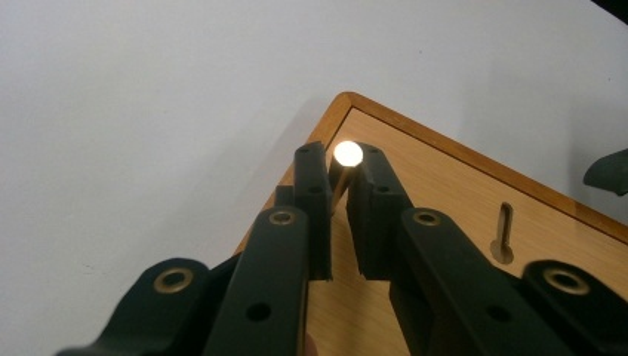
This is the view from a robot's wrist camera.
What is the range offset of the spot at pixel <547, 165> behind the spot at pixel <18, 128>? I need it in millimetres. Digits only. -> 74
What is the range offset of the spot at pixel <508, 77> behind the spot at pixel <134, 103>? I need it in millimetres. Digits only. -> 88
What is the range offset of the spot at pixel <202, 74> behind the spot at pixel <184, 198>? I need it in millimetres. Digits only. -> 29
is the camera less than 300 mm away from the spot at pixel <439, 184>
True or false? -> True
